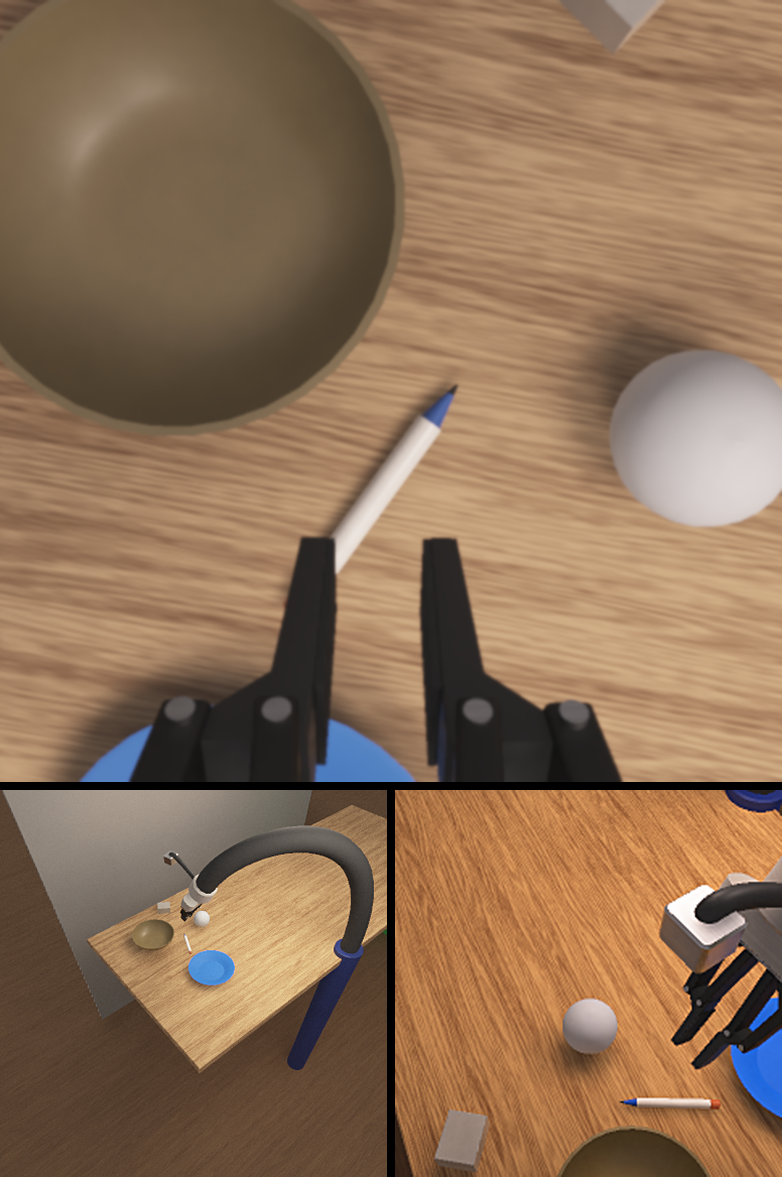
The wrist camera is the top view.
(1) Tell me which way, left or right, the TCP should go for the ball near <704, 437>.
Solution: Right
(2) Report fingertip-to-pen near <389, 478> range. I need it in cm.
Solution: 11.0 centimeters
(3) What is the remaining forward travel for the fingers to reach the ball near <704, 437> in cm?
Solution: 6.8 centimeters
